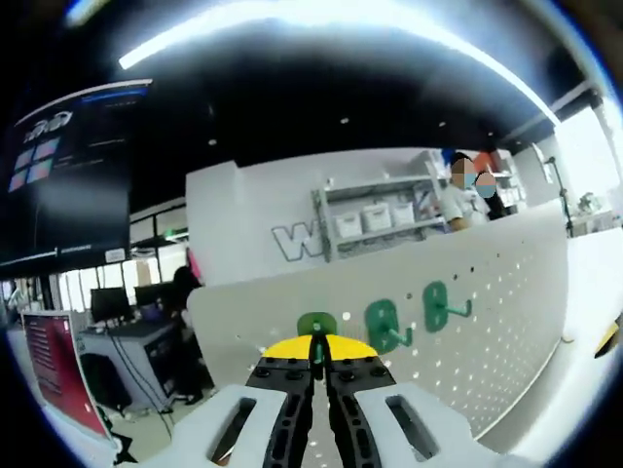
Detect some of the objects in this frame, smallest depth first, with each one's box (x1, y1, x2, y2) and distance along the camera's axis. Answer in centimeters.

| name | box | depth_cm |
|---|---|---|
| green plastic hook | [365, 299, 413, 355] | 13.8 |
| green plastic hook | [422, 281, 472, 332] | 14.3 |
| white storage bin | [334, 212, 362, 238] | 208.7 |
| white storage bin | [362, 203, 391, 232] | 212.2 |
| metal shelf | [336, 216, 445, 246] | 214.3 |
| white storage bin | [391, 202, 415, 226] | 219.3 |
| metal shelf | [324, 175, 432, 203] | 237.7 |
| black computer monitor | [134, 282, 176, 310] | 244.6 |

